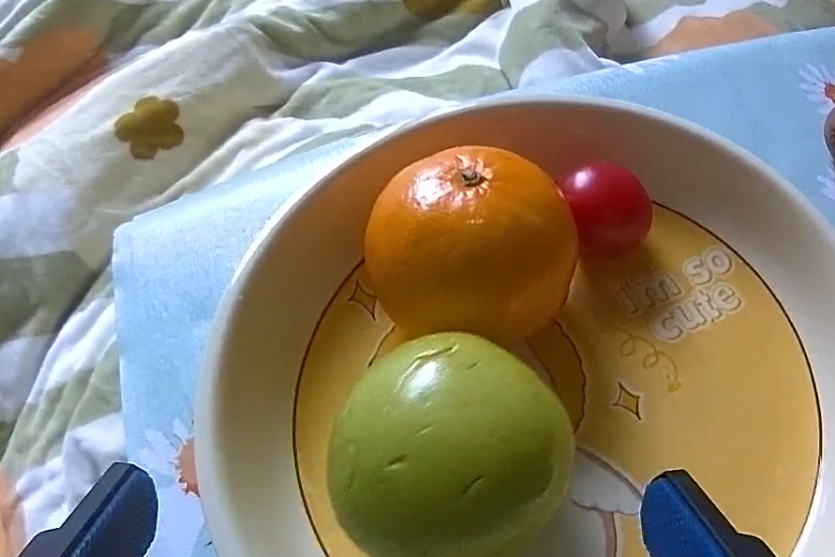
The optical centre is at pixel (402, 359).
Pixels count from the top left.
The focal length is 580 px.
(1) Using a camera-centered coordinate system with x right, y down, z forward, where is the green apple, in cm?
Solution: (0.9, 2.7, 10.7)
